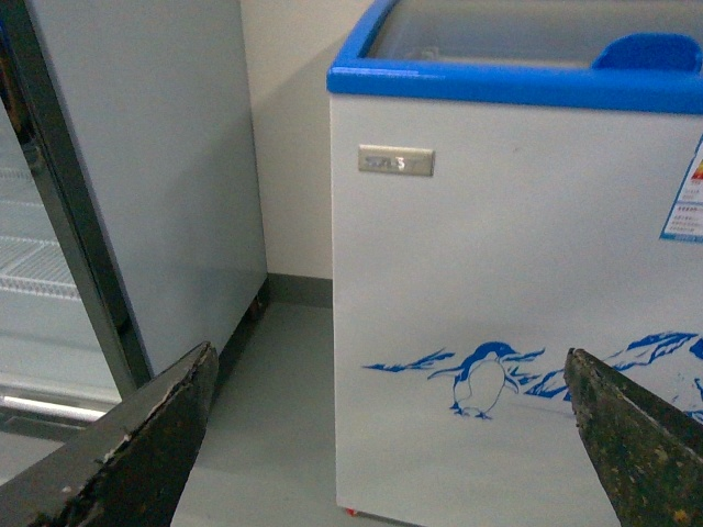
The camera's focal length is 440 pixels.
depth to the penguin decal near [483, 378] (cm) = 52.1
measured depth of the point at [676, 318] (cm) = 42.7
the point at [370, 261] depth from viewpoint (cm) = 47.1
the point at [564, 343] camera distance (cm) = 47.1
